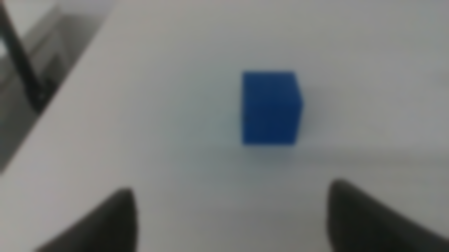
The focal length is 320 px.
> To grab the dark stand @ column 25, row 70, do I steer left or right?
Left
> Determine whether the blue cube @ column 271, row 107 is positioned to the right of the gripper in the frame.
Yes
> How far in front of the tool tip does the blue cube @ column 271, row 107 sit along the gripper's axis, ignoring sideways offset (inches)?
5.7 inches
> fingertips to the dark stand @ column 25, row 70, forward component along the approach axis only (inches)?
13.2 inches
